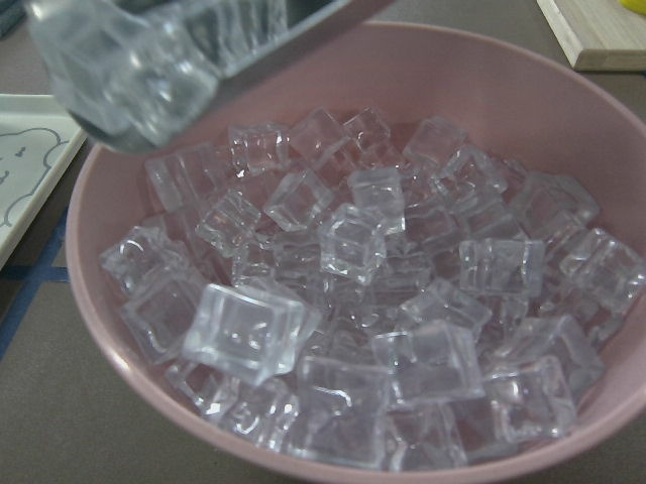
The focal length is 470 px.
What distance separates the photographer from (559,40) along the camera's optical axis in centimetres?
39.2

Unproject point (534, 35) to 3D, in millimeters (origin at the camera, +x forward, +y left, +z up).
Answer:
(404, -182, 181)

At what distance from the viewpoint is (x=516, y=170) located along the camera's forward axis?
0.217 metres

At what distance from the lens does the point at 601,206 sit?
0.186 m

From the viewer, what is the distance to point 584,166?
19.1 cm

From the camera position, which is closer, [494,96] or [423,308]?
[423,308]

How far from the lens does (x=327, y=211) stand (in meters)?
0.210

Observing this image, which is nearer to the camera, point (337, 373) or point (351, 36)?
point (337, 373)

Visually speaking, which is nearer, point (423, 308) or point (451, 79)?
point (423, 308)

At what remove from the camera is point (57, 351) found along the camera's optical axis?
0.734ft

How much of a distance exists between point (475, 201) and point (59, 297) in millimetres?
212

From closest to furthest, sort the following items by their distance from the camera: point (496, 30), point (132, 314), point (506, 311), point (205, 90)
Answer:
1. point (205, 90)
2. point (132, 314)
3. point (506, 311)
4. point (496, 30)

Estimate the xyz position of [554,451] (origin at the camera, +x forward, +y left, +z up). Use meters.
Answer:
(0.101, -0.050, -0.045)

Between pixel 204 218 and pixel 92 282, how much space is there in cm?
5.9

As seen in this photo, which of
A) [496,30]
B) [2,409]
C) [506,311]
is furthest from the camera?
[496,30]

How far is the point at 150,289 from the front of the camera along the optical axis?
0.502 ft

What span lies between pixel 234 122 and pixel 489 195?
0.404 ft

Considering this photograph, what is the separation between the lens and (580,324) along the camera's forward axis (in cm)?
16.3

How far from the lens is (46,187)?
284 mm

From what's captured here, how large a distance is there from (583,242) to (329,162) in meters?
0.118

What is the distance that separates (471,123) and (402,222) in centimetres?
7.1

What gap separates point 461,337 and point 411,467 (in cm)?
4.1

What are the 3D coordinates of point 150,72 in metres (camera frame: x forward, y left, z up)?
(0.122, 0.045, 0.045)
